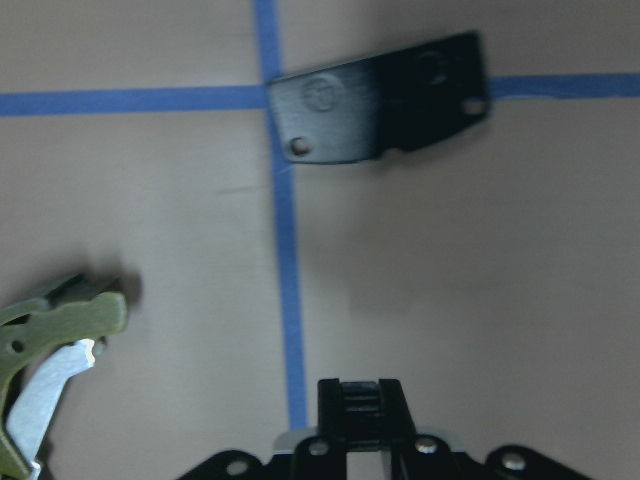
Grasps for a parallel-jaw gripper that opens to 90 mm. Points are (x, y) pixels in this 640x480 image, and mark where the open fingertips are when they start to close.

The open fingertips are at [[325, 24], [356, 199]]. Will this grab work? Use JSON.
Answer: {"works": true}

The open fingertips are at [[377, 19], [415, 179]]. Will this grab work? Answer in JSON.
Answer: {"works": true}

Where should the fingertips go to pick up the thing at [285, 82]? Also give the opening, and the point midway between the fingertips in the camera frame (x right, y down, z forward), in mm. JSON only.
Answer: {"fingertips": [[363, 29], [392, 180]], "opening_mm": 64, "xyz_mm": [24, -58, 200]}

